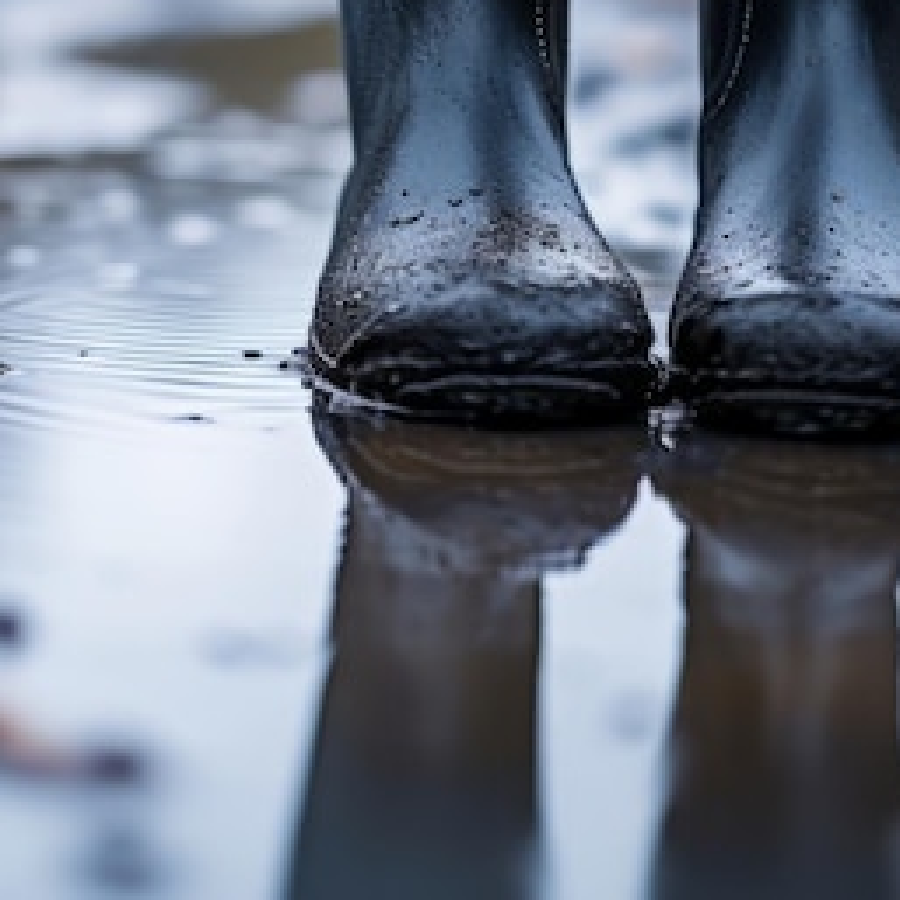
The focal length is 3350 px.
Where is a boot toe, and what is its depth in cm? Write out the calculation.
Location: (495, 355)
Edges: (309, 348), (649, 355)
Span in pixels = sqrt((649 - 309)^2 + (355 - 348)^2) = 340 px
Real span: about 10.5 cm
Distance = focal length * real span / span in pixels = 3350 * 10.5 / 340 = 103.5 cm
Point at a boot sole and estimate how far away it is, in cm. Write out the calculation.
Location: (495, 390)
Edges: (316, 386), (656, 393)
Span in pixels = sqrt((656 - 316)^2 + (393 - 386)^2) = 340 px
Real span: about 10.5 cm
Distance = focal length * real span / span in pixels = 3350 * 10.5 / 340 = 103.5 cm
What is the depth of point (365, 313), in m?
1.07
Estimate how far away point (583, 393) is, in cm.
103.5
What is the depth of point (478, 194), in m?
1.10
